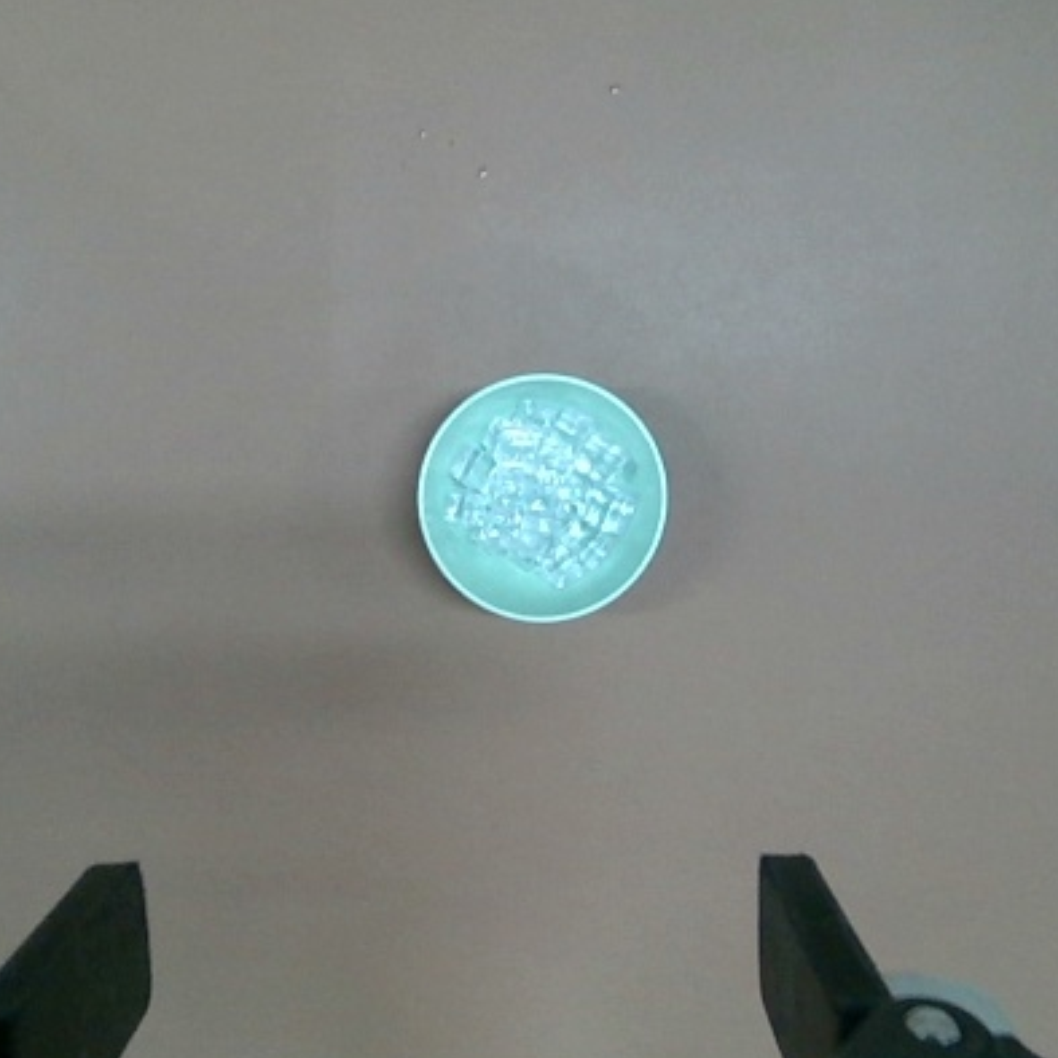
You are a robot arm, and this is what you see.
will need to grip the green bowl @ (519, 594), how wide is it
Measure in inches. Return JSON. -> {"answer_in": 5.3}
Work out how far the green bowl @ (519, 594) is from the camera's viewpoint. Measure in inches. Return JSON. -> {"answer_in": 23.3}
